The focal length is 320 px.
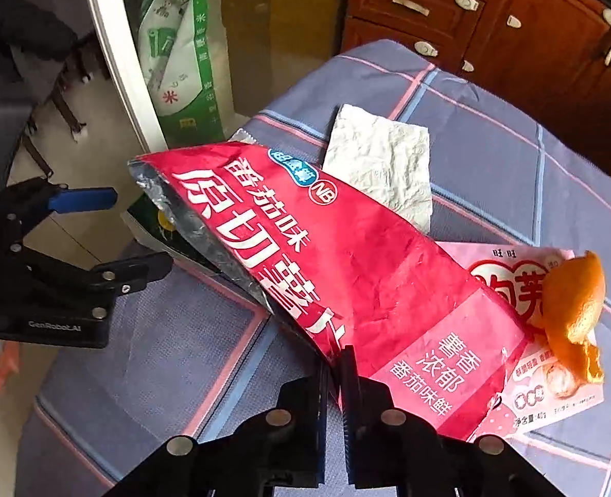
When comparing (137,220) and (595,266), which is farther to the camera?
(137,220)

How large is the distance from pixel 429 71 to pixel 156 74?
706 mm

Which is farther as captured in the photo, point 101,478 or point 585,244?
point 585,244

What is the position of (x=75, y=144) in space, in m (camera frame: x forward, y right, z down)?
(0.940, -0.893, -0.418)

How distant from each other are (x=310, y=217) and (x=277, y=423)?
0.101 m

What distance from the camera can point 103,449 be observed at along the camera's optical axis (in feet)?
0.456

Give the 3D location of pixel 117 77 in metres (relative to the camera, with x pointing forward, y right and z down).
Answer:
(0.364, -0.285, -0.261)

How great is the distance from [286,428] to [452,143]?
0.902 feet

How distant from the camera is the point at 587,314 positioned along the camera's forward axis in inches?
4.43

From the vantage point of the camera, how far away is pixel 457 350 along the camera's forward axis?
12.6 cm

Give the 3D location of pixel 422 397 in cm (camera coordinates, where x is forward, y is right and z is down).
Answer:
(11.8, 4.9, 6.3)

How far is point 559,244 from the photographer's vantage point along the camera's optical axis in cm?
22.0

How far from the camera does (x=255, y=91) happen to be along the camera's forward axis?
2.969 ft

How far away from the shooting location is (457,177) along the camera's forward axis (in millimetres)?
242

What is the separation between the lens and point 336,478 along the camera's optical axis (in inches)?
5.58

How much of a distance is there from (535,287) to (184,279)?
21.7 cm

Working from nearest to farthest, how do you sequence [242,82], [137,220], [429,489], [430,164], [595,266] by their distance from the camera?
[429,489] < [595,266] < [137,220] < [430,164] < [242,82]

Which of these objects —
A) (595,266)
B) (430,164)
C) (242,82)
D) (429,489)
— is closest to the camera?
(429,489)

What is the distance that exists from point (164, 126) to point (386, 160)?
2.532ft

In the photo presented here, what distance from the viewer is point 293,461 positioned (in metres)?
0.064

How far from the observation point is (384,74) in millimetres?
298

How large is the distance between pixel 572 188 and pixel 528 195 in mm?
88

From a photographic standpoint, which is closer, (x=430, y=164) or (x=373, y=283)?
(x=373, y=283)
